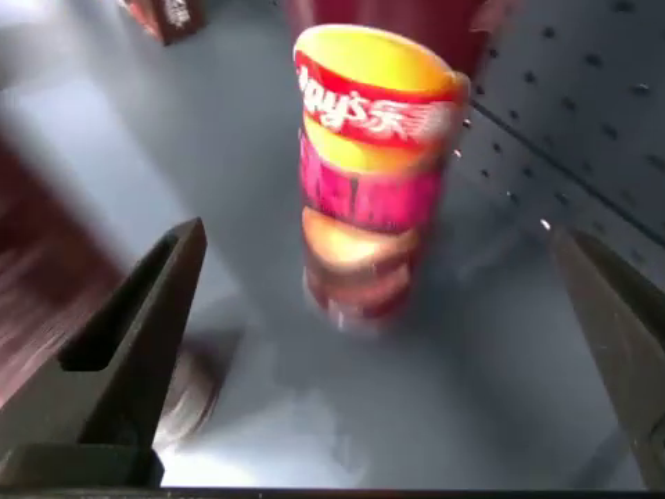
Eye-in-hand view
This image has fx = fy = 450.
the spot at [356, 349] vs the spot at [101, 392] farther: the spot at [356, 349]
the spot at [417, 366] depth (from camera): 0.277m
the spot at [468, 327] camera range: 0.292m
